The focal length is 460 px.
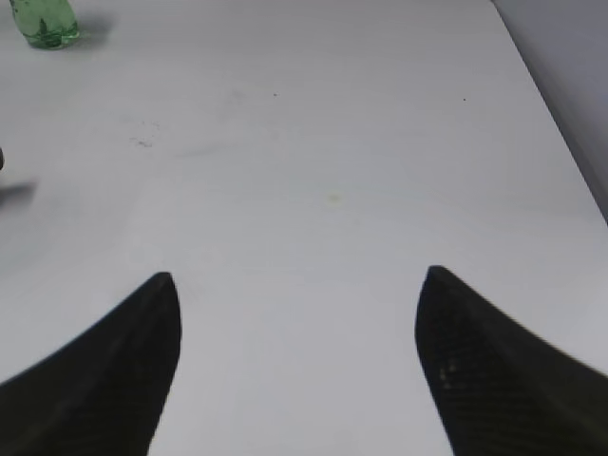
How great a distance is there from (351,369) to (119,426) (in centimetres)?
24.8

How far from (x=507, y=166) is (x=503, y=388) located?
0.390m

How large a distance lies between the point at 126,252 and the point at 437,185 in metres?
0.265

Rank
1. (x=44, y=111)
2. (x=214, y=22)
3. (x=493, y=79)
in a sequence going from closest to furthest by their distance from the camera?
(x=44, y=111) → (x=493, y=79) → (x=214, y=22)

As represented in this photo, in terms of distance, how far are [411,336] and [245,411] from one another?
123 millimetres

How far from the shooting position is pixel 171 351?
112mm

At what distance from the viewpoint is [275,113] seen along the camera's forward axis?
462 mm

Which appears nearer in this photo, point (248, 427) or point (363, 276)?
point (248, 427)

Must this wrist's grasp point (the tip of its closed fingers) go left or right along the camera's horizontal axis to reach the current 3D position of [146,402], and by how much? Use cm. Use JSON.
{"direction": "left", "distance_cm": 3.2}

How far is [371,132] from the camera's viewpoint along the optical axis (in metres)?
0.451

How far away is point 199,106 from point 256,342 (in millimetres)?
252

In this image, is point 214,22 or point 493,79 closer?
point 493,79

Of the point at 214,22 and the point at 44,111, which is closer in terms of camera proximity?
the point at 44,111

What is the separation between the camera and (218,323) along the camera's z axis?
328 mm

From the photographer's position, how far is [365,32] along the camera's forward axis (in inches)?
21.77

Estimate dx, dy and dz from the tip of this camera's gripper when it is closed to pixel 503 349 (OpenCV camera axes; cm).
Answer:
(3.6, -0.1, -3.9)

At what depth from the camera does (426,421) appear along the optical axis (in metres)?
0.295

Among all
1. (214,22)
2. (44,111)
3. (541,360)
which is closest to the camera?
(541,360)

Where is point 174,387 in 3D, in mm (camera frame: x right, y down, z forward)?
(-84, 113, 301)

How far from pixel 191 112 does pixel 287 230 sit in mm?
169

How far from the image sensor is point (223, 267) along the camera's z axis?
0.355 metres

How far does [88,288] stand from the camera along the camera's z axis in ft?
1.117

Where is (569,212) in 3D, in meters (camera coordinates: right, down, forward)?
(0.224, 0.001, 0.400)

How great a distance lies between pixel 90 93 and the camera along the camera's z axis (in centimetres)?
47.0

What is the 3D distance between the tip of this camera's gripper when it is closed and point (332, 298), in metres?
0.226

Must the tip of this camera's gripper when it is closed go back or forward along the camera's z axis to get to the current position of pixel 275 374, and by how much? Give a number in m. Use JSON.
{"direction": "forward", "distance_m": 0.187}

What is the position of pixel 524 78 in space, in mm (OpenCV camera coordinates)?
(237, -144, 510)
